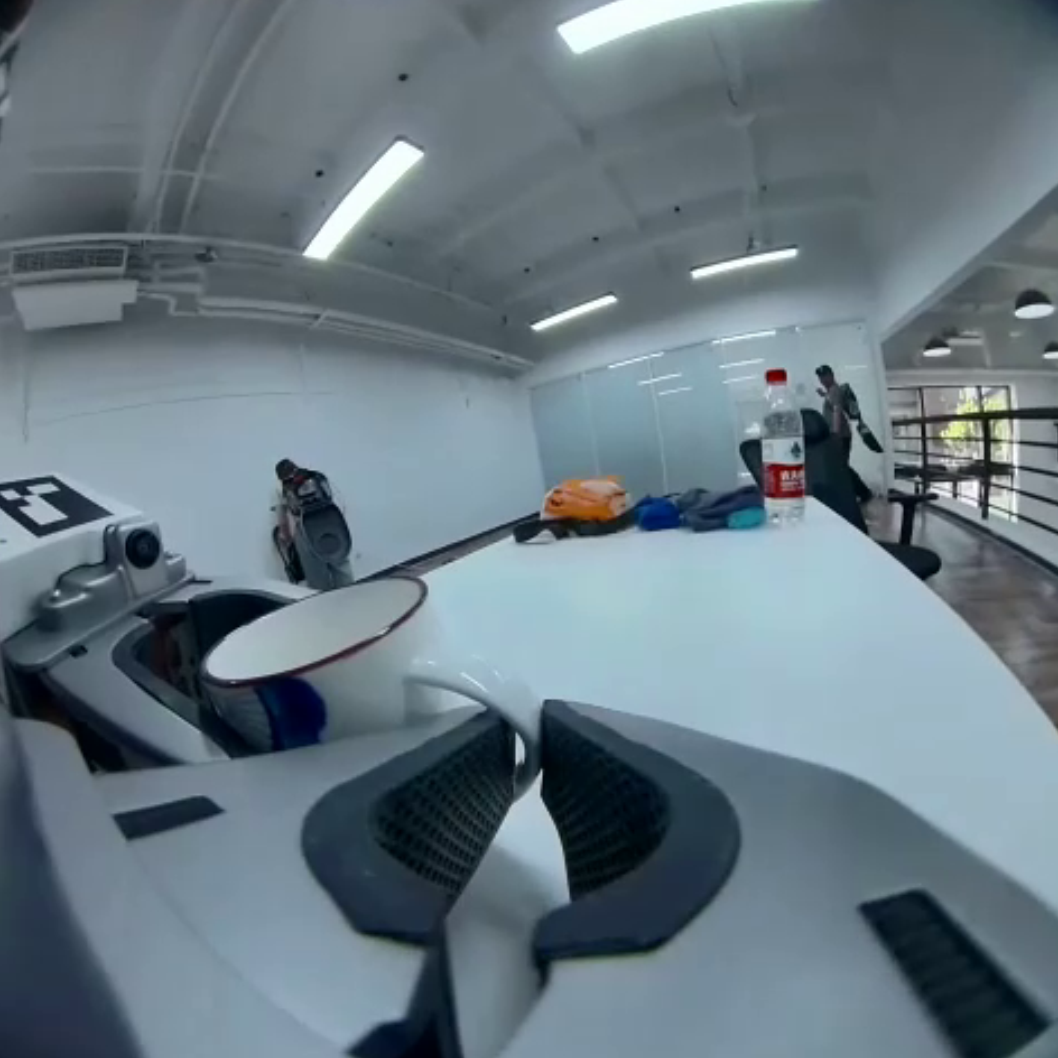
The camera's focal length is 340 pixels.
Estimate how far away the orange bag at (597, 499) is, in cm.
63.1
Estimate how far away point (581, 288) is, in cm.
458.2
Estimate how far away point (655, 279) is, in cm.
421.1
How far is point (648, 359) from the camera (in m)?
4.608
